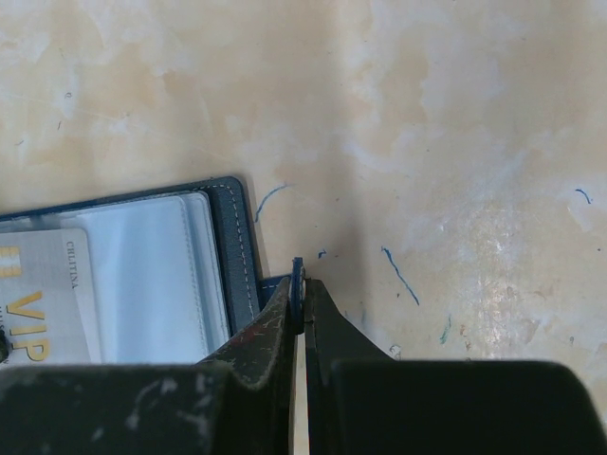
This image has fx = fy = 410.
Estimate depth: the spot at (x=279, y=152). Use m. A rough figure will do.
0.15 m
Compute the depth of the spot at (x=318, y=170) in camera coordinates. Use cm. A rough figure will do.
15 cm
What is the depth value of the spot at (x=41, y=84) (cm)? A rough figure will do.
16 cm
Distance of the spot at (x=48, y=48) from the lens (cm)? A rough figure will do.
16 cm
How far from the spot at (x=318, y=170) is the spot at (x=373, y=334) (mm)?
63 mm
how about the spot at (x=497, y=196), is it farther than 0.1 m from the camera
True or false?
True
